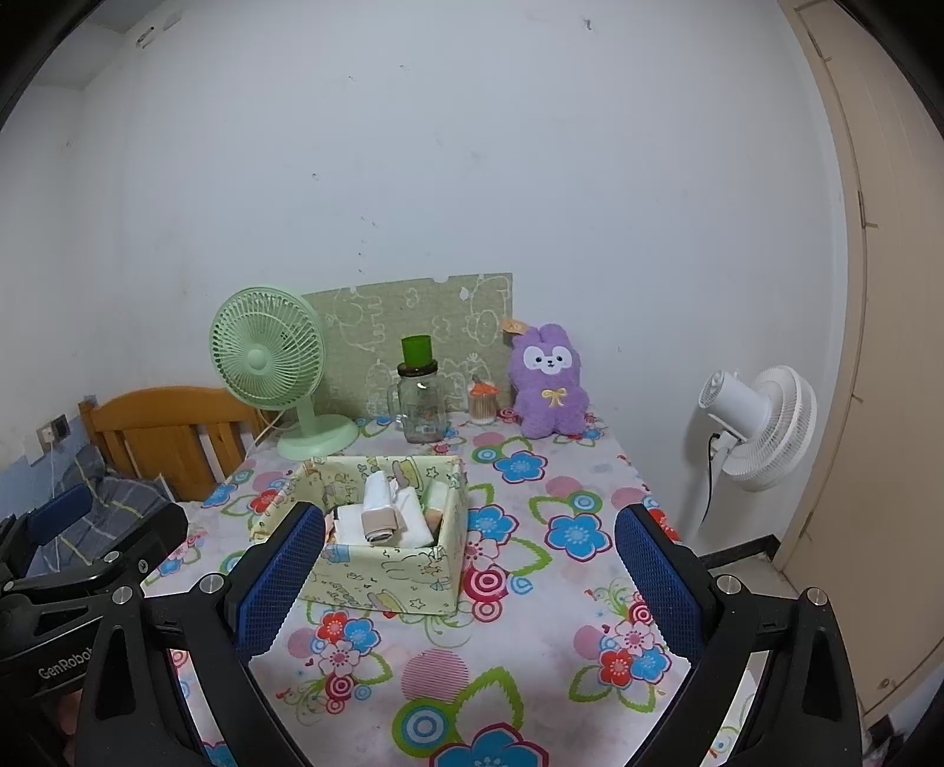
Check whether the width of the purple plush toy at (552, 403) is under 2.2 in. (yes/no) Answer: No
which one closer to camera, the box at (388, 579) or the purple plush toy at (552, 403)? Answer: Closer: the box
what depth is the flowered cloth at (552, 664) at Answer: Maybe 24.8 cm.
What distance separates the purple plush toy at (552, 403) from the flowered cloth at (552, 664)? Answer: Straight line: 44.0 cm.
